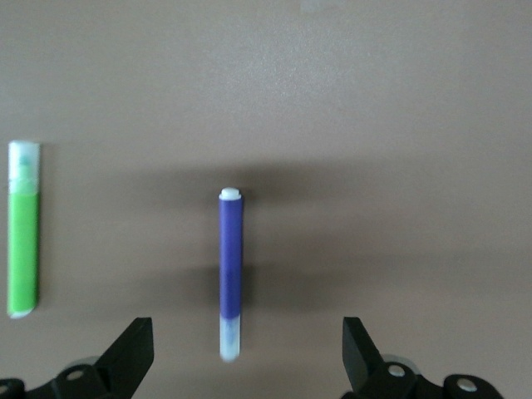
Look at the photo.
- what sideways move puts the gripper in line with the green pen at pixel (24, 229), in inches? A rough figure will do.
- Should be 6 in left.
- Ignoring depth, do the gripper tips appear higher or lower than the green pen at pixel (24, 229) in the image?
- The gripper tips are lower in the image.
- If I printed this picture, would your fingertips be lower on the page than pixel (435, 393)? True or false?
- False.
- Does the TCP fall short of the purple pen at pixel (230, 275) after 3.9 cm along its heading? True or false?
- True.
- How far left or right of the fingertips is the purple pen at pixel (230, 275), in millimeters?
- Just about 17 mm left.
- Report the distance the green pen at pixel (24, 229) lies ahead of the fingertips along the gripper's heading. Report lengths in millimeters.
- About 66 mm, forward only.
